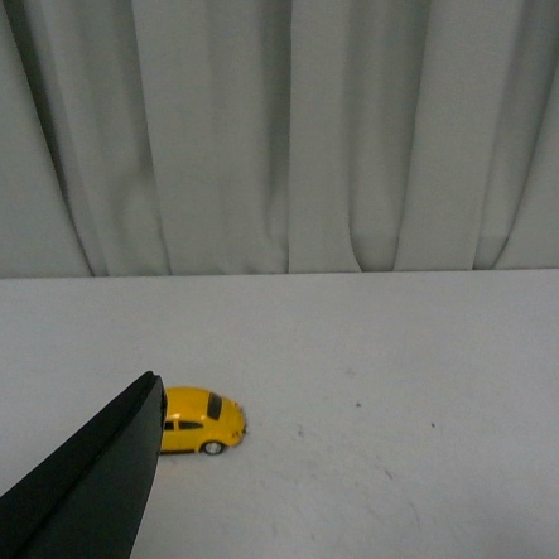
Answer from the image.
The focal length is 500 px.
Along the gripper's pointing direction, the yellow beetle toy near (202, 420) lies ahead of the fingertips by 172 mm.
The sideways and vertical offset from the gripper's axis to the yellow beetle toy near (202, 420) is 80 mm left and 202 mm down.
